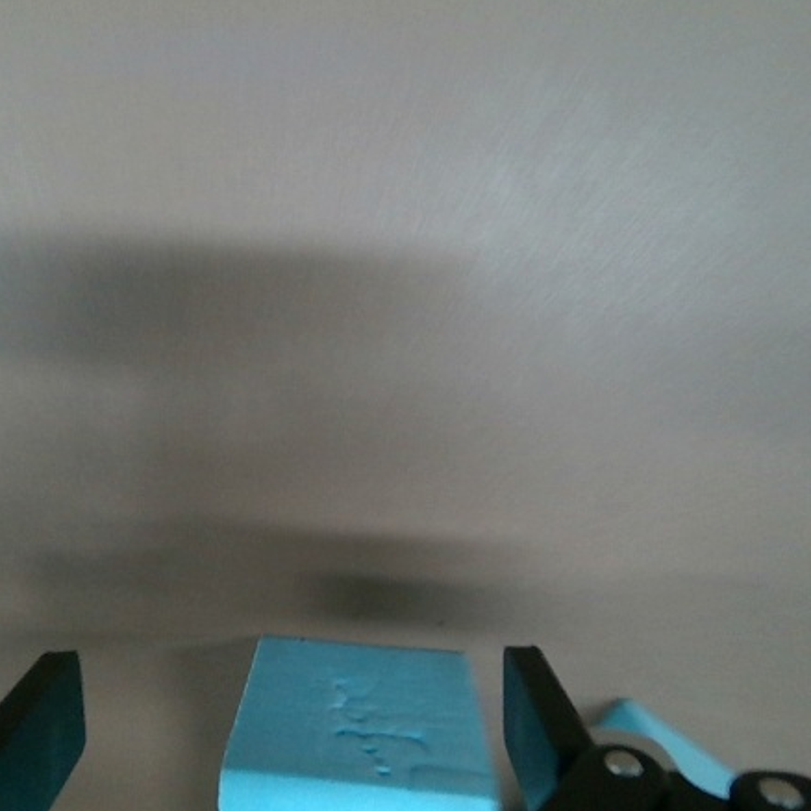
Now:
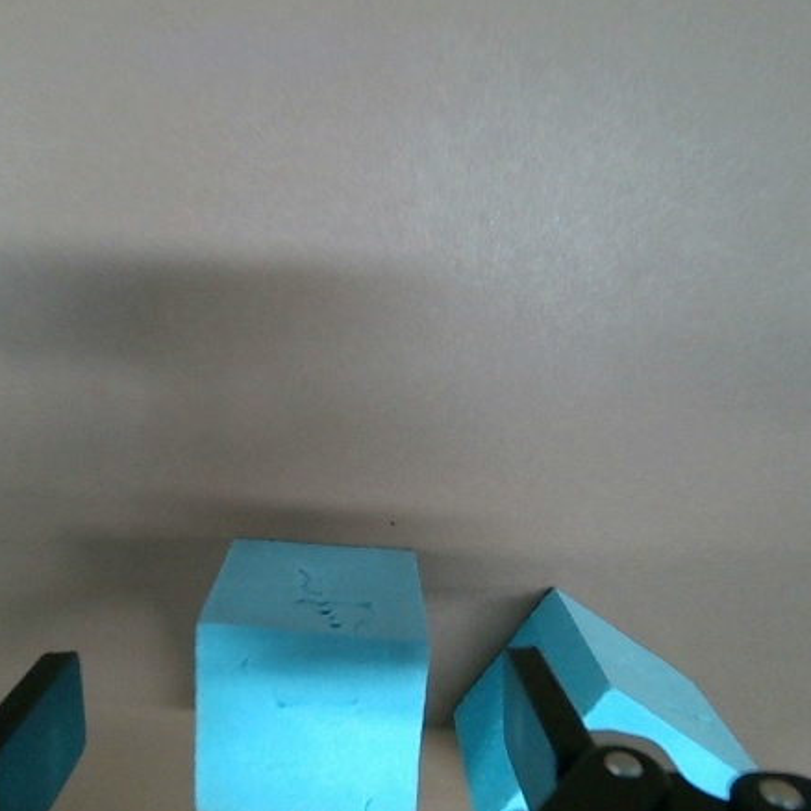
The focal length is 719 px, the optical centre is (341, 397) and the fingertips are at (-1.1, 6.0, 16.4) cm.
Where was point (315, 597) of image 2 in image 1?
[357, 726]
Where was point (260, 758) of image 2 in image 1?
out of view
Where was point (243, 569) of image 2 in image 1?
[271, 683]
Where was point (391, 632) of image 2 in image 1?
[450, 782]
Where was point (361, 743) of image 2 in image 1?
out of view
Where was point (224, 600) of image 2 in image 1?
[251, 732]
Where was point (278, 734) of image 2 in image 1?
out of view
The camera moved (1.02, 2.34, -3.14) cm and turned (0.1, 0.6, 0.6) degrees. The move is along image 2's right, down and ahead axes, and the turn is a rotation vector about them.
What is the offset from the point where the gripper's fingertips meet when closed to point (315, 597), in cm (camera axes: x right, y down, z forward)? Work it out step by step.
Match in image 1: (357, 726)
Lens distortion: small
Without the rotation = (357, 726) rotated by (-0.1, -0.6, -0.6) degrees = (353, 727)
Parallax in y = 727 - 597 = 130 px
Pixels from centre = 727 - 397 = 330 px
Depth = (focal length * move down - pixels from centre * move ahead) / parallax = (719 * 2.34 - 330 * (-3.14)) / 130 = (1682.46 - (-1036.2)) / 130 = 2718.66 / 130 = 20.9 cm
Right of the camera = (x - centre x) * depth / focal length = (315 - 341) * 20.9 / 719 = -0.8 cm
Down from the camera = (y - centre y) * depth / focal length = (597 - 397) * 20.9 / 719 = 5.8 cm
Offset = (right, down, depth) - fingertips = (-0.8, 5.8, 20.9) - (-1.1, 6.0, 16.4) = (0.3, -0.2, 4.5) cm
Between the fingers? no
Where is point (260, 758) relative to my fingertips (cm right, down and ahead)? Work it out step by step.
Match in image 1: out of view, so can't triangulate
Depth by eye: about 19.4 cm
Right of the camera = (x - centre x) * depth / focal length = (260 - 341) * 19.4 / 719 = -2.2 cm
Down from the camera = (y - centre y) * depth / focal length = (758 - 397) * 19.4 / 719 = 9.7 cm
Offset = (right, down, depth) - fingertips = (-2.2, 9.7, 19.4) - (-1.1, 6.0, 16.4) = (-1.1, 3.7, 3.0) cm
Between the fingers? no
